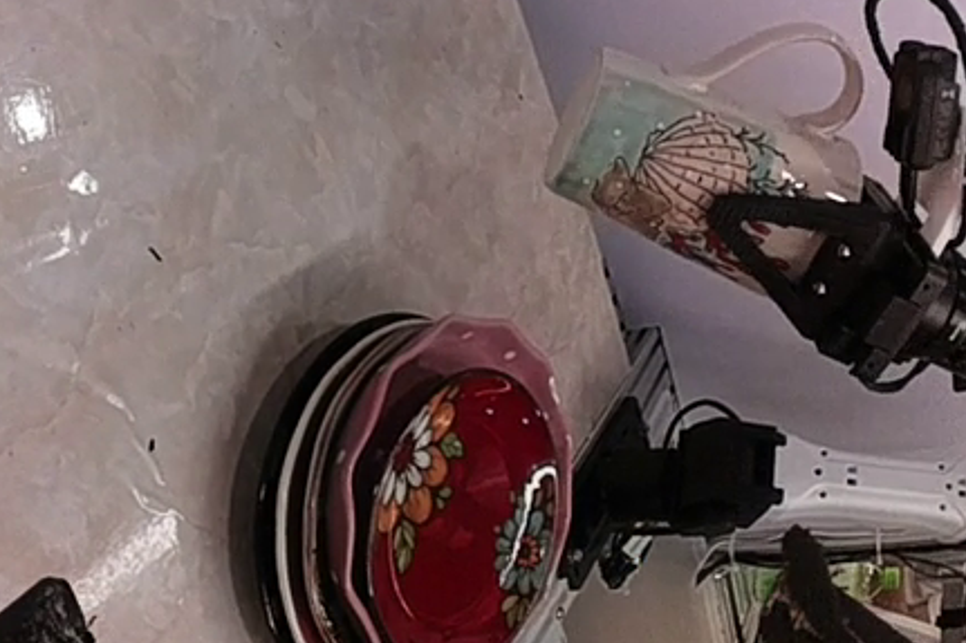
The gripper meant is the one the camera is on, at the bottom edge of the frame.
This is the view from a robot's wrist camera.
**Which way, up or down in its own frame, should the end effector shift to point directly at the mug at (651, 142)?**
It's down.

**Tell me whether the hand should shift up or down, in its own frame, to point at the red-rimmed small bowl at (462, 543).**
Move the gripper down.

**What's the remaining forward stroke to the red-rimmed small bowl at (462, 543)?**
About 8.4 inches.

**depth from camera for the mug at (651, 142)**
Maybe 13.2 inches.

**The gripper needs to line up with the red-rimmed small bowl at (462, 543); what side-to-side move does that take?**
Just about 1.0 inches right.

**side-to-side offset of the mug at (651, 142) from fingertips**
4.1 inches right, approximately.

